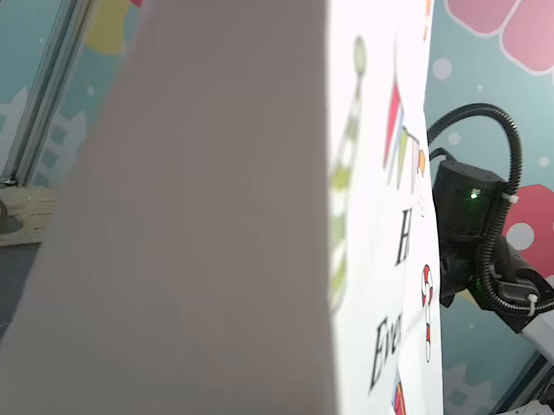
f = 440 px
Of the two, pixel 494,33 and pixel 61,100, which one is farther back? Pixel 61,100.
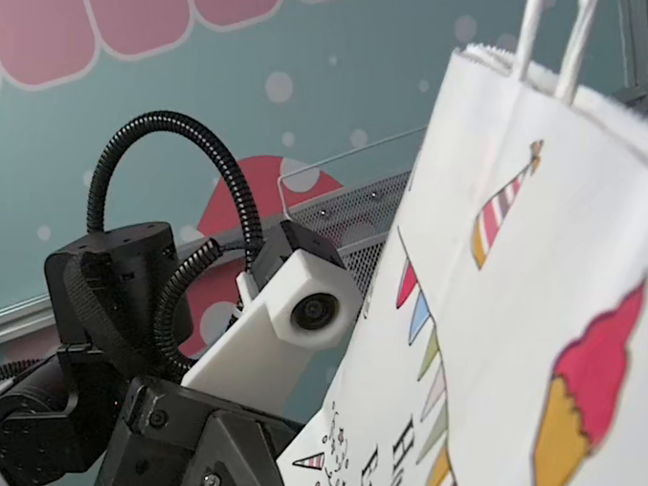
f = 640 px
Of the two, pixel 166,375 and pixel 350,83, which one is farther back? Pixel 350,83.
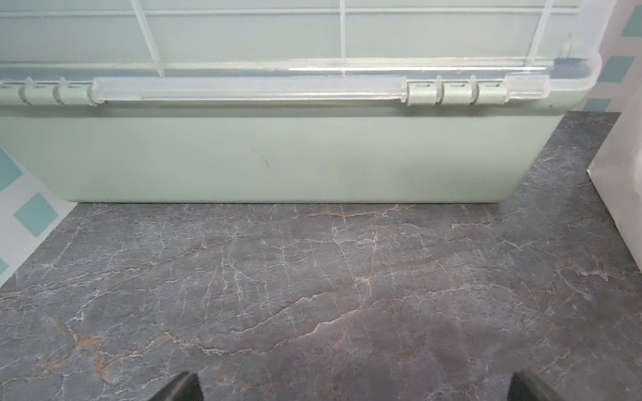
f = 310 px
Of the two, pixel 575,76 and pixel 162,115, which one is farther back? Pixel 162,115.
